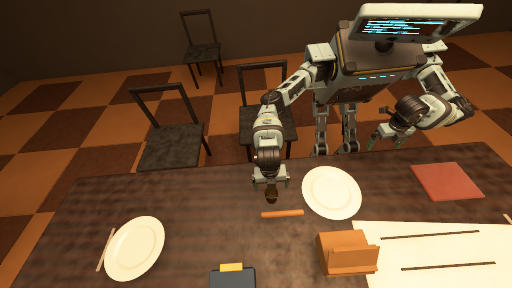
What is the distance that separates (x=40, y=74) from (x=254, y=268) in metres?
4.93

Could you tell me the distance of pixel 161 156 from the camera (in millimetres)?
1481

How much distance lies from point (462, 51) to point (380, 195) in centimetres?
371.3

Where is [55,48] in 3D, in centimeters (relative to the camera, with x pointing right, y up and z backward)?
(-320.5, 152.7, -298.8)

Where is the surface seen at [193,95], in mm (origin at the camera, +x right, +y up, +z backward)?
(-906, 703, -2711)

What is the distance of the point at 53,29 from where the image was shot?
2783mm

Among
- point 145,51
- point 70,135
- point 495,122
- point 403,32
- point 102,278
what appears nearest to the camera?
point 403,32

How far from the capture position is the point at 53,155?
219.1 cm

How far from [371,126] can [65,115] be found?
4038 mm

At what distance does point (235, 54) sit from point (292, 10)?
1093 mm

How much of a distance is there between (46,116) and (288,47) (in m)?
3.79

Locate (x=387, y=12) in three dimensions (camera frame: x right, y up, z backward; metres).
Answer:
(0.399, 0.399, -0.567)

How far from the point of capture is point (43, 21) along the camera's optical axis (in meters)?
2.70

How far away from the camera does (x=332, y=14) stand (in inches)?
111.52

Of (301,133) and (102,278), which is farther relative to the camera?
(301,133)

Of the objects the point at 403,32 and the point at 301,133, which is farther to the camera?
the point at 301,133

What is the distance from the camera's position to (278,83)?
2.73 metres

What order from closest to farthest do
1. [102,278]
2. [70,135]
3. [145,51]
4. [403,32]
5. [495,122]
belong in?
[403,32] < [102,278] < [495,122] < [70,135] < [145,51]

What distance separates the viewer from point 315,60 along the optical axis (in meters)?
0.84

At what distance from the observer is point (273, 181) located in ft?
2.09

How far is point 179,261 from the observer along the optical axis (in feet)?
2.42

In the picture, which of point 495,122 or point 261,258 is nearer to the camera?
point 261,258

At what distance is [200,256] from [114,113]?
8.812ft
